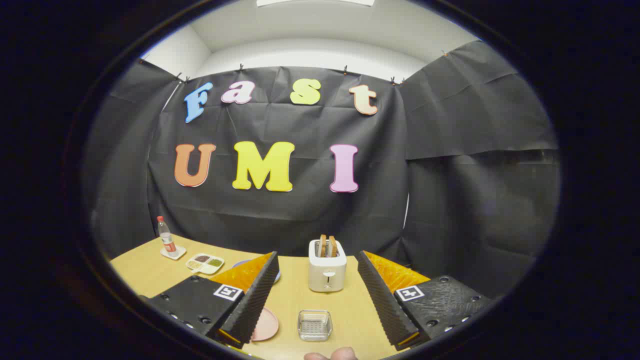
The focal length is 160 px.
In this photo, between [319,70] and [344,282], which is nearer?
[344,282]

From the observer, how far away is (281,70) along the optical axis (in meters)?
0.895

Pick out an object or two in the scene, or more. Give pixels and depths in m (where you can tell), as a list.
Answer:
- wire cutlery holder (315, 325)
- toaster (326, 265): 0.418 m
- pink plate (265, 324)
- divided dish (204, 263): 0.441 m

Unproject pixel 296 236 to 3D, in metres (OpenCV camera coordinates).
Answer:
(-0.153, 0.338, 0.833)

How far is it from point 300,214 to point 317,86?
3.207 ft

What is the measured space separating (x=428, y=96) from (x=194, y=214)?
1652 mm

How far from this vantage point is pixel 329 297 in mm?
411

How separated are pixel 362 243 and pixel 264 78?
1.466m

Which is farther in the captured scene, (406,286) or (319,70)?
(319,70)

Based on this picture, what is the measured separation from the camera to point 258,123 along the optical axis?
83.8 centimetres

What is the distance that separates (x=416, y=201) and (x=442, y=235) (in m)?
0.296

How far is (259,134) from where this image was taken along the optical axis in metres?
0.836

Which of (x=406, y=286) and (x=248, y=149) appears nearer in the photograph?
(x=406, y=286)

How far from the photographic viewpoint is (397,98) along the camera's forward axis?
0.951 metres

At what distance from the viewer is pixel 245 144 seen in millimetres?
815

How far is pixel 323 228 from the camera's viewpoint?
867mm

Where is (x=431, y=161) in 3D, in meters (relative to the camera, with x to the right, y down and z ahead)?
(0.582, -0.136, 0.732)

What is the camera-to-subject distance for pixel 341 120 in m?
0.929
